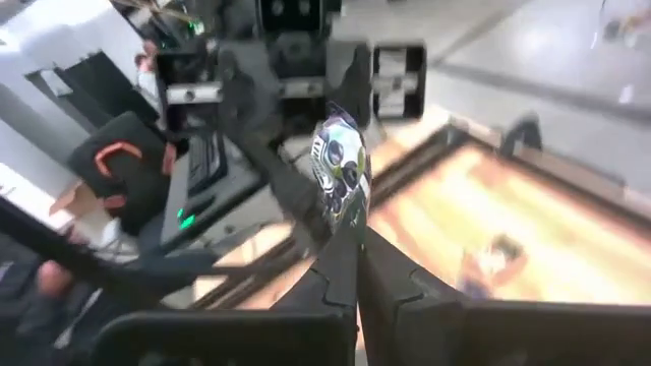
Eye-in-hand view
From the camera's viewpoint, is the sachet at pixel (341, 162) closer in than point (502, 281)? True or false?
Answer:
true
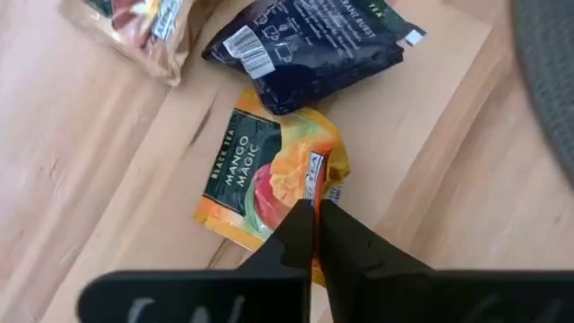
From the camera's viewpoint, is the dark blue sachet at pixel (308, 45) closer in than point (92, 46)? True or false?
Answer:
true
